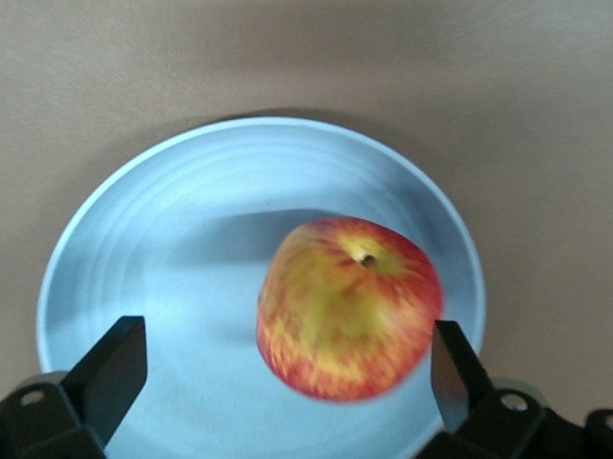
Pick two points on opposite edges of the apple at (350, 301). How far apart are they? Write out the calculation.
Actual size ~ 6.6 cm
Edge pixels: (316, 398), (378, 225)
Apparent size = sqrt((378 - 316)**2 + (398 - 225)**2) = 184 px
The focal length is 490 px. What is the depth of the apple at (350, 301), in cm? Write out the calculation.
Distance from the camera = focal length * actual size / apparent size = 490 * 6.6 / 184 = 17.6 cm
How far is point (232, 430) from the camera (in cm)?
24.4
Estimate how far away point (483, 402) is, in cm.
10.8
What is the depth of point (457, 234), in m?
0.22
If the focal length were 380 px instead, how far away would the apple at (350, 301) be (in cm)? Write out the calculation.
Distance from the camera = focal length * actual size / apparent size = 380 * 6.6 / 184 = 13.6 cm
